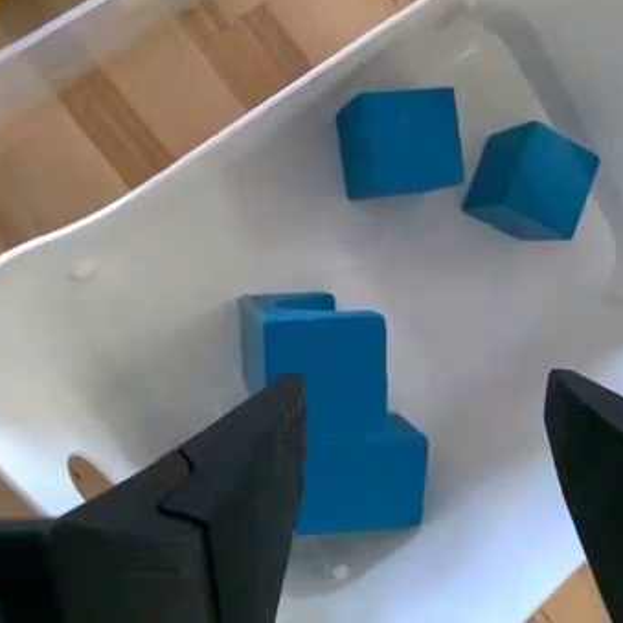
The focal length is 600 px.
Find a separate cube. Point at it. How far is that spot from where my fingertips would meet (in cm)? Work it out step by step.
Where the fingertips would meet: at (434, 395), depth ≈ 10.9 cm
Separate cube: at (535, 171), depth ≈ 19.1 cm
Forward = object depth - fingertip depth = 19.1 - 10.9 = 8.2 cm
Right of the fingertips ≈ 4.0 cm
Down from the fingertips ≈ -5.7 cm
Distance = sqrt(forward^2 + right^2 + down^2) = sqrt(8.2^2 + 4.0^2 + (-5.7)^2) = 10.8 cm
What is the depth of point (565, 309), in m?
0.234
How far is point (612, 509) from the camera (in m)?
0.082
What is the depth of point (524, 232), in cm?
21.3
